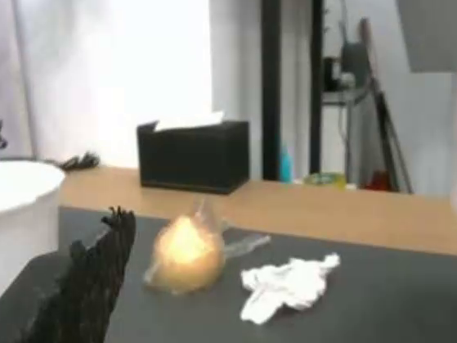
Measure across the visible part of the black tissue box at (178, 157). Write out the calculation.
Actual size: about 23.5 cm
Edge pixels: (139, 158), (250, 157)
Size in the image = sqrt((250 - 139)^2 + (158 - 157)^2) = 111 px
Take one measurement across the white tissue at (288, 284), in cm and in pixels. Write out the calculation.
Actual size: about 4.7 cm
Edge pixels: (284, 265), (295, 308)
Size in the image = sqrt((295 - 284)^2 + (308 - 265)^2) = 44 px
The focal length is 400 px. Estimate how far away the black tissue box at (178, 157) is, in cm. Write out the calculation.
Distance = focal length * actual size / size in the image = 400 * 23.5 / 111 = 84.7 cm
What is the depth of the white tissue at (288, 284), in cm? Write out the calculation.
Distance = focal length * actual size / size in the image = 400 * 4.7 / 44 = 42.7 cm
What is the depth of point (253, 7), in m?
1.093
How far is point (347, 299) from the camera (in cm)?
43.3
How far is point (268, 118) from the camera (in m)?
1.036
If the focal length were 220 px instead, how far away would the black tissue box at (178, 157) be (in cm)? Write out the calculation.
Distance = focal length * actual size / size in the image = 220 * 23.5 / 111 = 46.6 cm
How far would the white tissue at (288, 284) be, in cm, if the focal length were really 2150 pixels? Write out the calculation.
Distance = focal length * actual size / size in the image = 2150 * 4.7 / 44 = 229.7 cm
